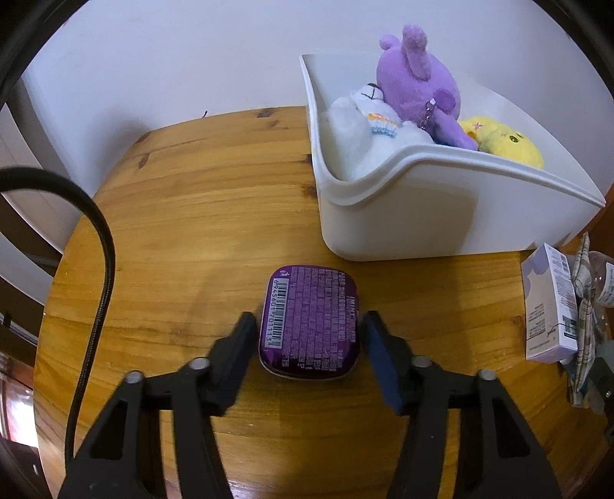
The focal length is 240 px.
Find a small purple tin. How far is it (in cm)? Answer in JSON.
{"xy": [307, 328], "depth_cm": 10.5}
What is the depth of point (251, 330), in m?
0.105
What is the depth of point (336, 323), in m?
0.107
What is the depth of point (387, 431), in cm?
8.7
